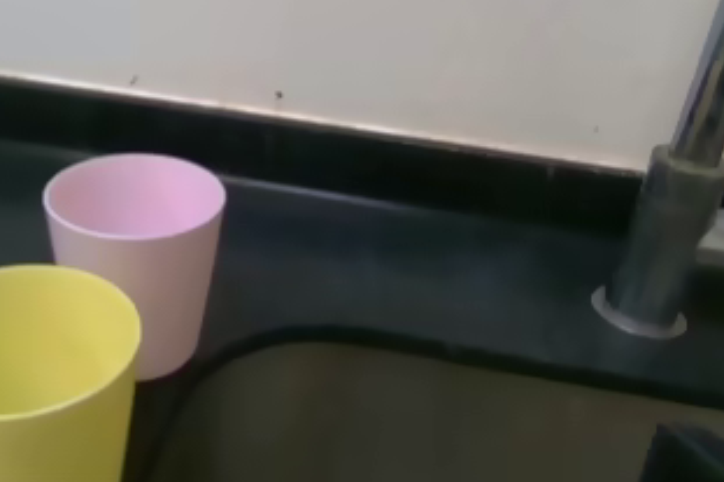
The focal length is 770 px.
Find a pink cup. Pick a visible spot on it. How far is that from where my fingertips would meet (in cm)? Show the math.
Where the fingertips would meet: at (282, 423), depth ≈ 9.9 cm
Pink cup: at (136, 203), depth ≈ 35.5 cm
Ahead = object depth - fingertip depth = 35.5 - 9.9 = 25.6 cm
Right of the fingertips ≈ -6.7 cm
Down from the fingertips ≈ -2.4 cm
Distance = sqrt(ahead^2 + right^2 + down^2) = sqrt(25.6^2 + (-6.7)^2 + (-2.4)^2) = 26.6 cm
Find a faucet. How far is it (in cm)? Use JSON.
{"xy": [690, 236], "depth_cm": 37.7}
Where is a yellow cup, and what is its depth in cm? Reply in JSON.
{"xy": [12, 345], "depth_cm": 27.2}
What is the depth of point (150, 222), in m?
0.358
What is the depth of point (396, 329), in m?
0.385
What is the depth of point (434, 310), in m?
0.403
